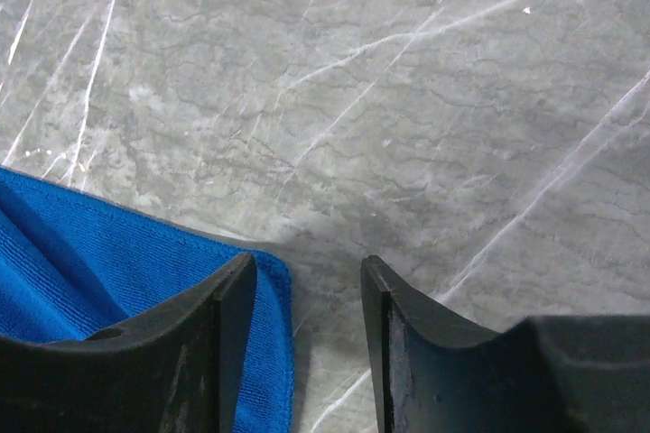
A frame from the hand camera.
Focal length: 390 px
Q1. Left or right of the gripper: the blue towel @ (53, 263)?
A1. left

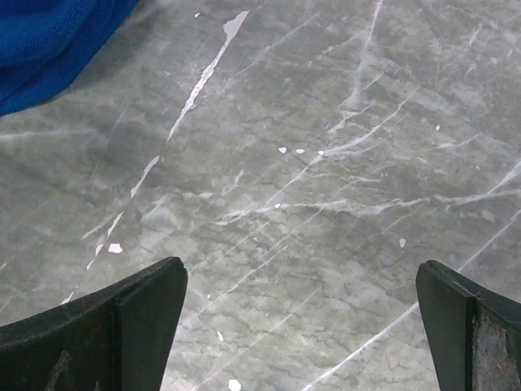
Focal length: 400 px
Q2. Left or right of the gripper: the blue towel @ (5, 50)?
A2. left

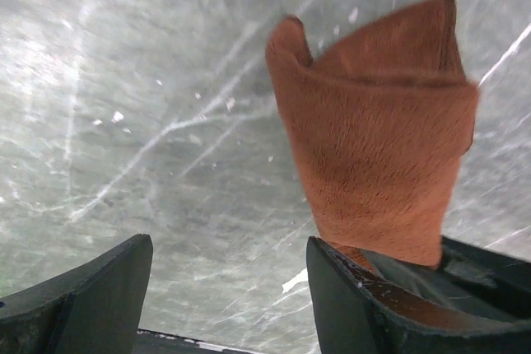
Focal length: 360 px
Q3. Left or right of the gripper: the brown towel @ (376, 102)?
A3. right

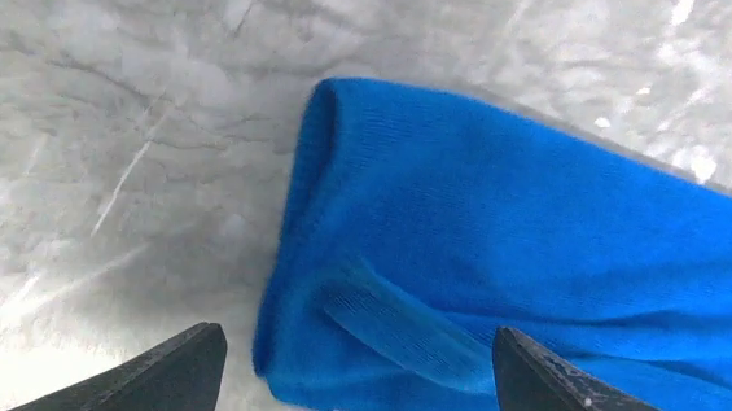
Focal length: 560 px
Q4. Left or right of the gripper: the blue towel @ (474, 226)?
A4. right

